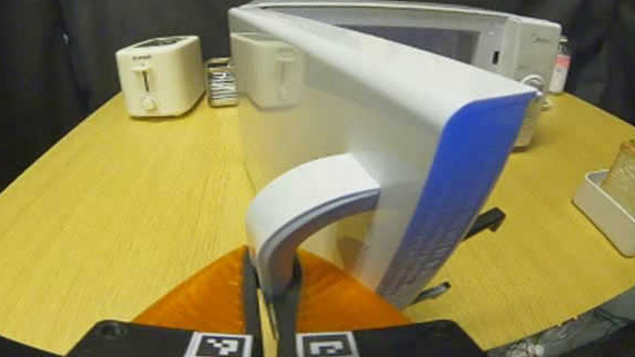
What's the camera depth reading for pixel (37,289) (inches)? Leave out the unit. 9.4
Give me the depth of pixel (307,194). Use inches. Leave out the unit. 4.1
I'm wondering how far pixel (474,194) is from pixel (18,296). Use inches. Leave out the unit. 14.3
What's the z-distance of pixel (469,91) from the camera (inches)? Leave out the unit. 3.0
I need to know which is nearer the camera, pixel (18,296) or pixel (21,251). pixel (18,296)
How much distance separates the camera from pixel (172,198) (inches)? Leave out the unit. 15.2
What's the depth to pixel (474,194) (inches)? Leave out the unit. 3.8
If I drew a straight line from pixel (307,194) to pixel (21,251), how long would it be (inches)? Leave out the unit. 14.3
